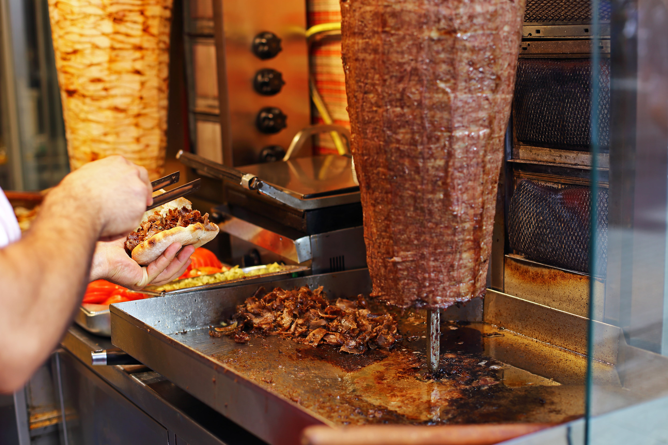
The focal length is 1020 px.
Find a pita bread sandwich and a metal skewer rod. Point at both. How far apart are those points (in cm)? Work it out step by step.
Pita bread sandwich: pixel (169, 230), depth ≈ 158.2 cm
Metal skewer rod: pixel (433, 339), depth ≈ 149.4 cm
Offset across the image ≈ 43.3 cm
Depth offset = 158.2 − 149.4 = 8.8 cm
Straight-line distance = √(offset across the image² + depth offset²) = √(43.3² + 8.8²) = 44.2 cm
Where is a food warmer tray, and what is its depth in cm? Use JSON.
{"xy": [102, 317], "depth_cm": 191.4}
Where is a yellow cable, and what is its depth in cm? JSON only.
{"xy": [326, 117], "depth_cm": 248.6}
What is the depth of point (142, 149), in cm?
227.2
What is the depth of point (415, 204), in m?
1.336
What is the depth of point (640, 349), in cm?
123.5
